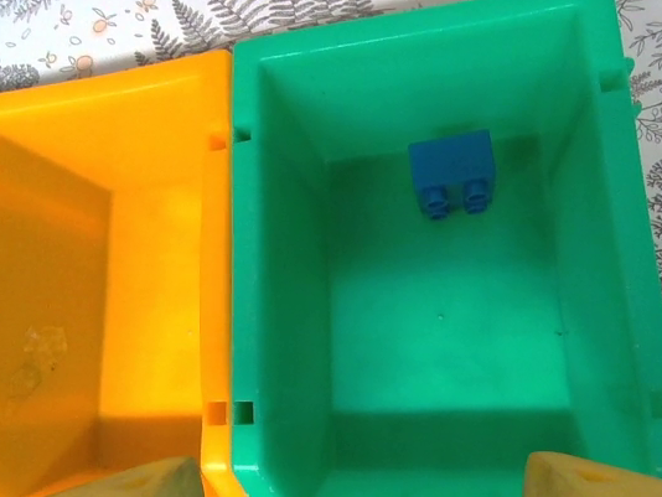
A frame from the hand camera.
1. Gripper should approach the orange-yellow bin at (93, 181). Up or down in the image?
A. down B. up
B
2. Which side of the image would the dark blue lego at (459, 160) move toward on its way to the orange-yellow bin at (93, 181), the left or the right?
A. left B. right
A
